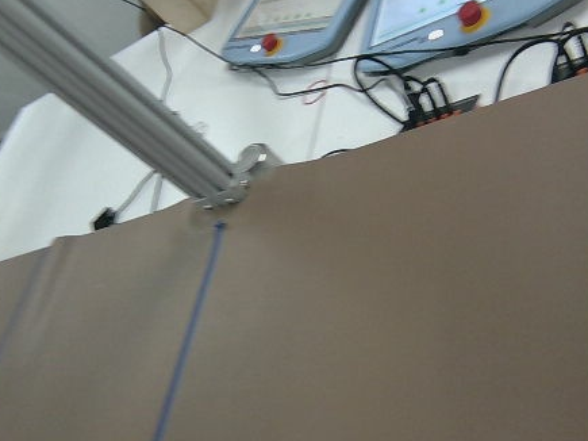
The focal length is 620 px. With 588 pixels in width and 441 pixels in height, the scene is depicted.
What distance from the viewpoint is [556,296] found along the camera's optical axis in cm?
39.9

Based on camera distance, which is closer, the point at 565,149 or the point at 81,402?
the point at 565,149

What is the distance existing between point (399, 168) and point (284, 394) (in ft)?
0.654

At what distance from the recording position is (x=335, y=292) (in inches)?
18.11

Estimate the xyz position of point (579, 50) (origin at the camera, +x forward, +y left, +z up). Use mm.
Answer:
(575, -265, 158)

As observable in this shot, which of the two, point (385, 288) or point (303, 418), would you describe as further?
point (385, 288)

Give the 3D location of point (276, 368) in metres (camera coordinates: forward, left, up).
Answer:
(0.444, 0.012, -0.105)

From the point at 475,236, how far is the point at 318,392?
15.6 centimetres

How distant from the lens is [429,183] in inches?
19.05

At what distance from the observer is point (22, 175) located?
1168mm

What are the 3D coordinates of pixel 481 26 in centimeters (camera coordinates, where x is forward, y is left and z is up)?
(66.7, -20.2, 20.8)

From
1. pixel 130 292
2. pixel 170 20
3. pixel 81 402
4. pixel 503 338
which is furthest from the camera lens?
pixel 170 20

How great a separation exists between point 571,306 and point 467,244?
0.082 metres

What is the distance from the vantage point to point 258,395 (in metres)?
0.438

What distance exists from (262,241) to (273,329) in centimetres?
8.1

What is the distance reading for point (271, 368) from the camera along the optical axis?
0.445 m

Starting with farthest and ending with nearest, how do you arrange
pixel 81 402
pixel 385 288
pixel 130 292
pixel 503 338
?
1. pixel 130 292
2. pixel 81 402
3. pixel 385 288
4. pixel 503 338

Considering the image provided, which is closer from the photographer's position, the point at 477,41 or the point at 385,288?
the point at 385,288

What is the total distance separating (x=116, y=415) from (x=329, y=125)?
0.424m

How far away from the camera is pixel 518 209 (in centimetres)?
44.3

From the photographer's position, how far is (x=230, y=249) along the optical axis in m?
0.520

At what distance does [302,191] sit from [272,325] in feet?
0.402

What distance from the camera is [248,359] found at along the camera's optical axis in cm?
45.6
